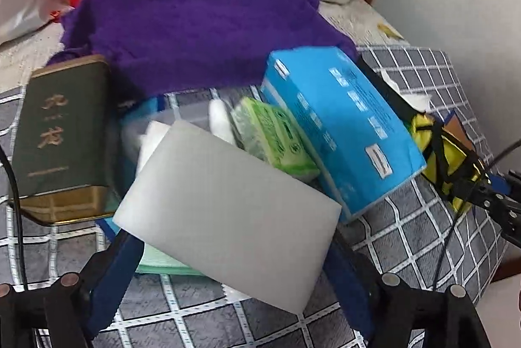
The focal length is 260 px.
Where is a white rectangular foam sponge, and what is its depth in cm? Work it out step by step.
Pixel: (230, 215)
Edge pixels: (203, 273), (261, 161)
Apparent size = sqrt((261 - 203)^2 + (273 - 161)^2) = 126 px
True size: about 4.7 cm
Depth = focal length * true size / apparent size = 260 * 4.7 / 126 = 9.7 cm
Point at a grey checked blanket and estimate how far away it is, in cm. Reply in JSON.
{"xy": [192, 342], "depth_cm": 14.5}
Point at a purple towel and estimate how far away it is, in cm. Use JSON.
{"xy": [200, 36], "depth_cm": 29.6}
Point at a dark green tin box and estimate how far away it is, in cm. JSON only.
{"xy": [64, 134], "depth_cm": 14.6}
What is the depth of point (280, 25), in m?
0.334
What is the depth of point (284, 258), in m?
0.090
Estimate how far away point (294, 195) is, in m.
0.098
